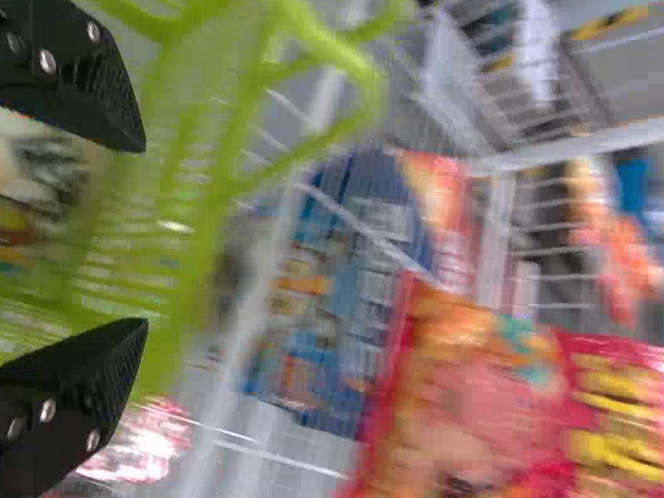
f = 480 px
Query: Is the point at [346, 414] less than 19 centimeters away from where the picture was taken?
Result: no
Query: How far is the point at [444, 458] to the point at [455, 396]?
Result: 3.8 centimeters
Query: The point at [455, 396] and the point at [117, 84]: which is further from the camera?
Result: the point at [455, 396]
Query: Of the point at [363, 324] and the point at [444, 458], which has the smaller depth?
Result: the point at [444, 458]
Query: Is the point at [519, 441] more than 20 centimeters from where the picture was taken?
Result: yes
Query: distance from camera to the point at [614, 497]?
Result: 28.0 centimeters
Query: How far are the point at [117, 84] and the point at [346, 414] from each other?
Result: 34.2 centimeters
